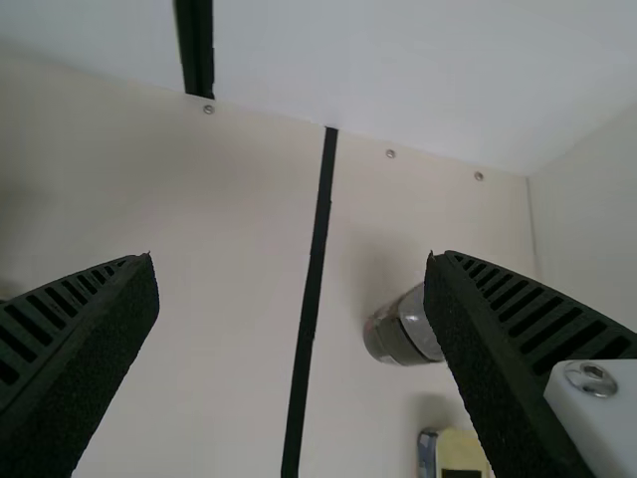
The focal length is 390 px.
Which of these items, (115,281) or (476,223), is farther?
(476,223)

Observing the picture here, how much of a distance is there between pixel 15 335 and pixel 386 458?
0.416m

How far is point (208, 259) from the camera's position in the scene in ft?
1.454

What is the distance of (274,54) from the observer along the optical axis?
1.468 ft

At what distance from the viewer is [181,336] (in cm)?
40.8

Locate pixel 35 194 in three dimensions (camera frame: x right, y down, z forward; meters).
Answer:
(-0.313, -0.048, 0.427)

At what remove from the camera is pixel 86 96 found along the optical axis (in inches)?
19.07

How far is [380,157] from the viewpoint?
0.552 meters

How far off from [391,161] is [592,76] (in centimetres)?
24.6

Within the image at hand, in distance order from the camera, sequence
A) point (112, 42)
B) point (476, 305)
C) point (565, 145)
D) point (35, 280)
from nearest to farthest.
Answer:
1. point (476, 305)
2. point (35, 280)
3. point (112, 42)
4. point (565, 145)

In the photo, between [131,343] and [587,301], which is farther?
[587,301]

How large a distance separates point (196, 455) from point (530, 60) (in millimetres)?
528

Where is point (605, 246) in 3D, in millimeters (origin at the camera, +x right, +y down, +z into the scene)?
(332, 9, 448)

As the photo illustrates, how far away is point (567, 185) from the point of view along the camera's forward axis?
0.522 meters

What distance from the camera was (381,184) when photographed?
0.535m

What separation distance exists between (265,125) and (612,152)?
0.432 meters

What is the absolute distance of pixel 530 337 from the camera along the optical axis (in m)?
0.076

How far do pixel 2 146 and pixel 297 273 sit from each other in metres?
0.364

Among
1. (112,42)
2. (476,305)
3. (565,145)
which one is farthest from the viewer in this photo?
(565,145)

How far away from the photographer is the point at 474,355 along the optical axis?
3.20 inches

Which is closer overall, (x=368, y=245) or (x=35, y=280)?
(x=35, y=280)

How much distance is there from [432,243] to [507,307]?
1.469 ft

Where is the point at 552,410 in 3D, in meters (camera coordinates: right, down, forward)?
(0.037, 0.027, 0.061)
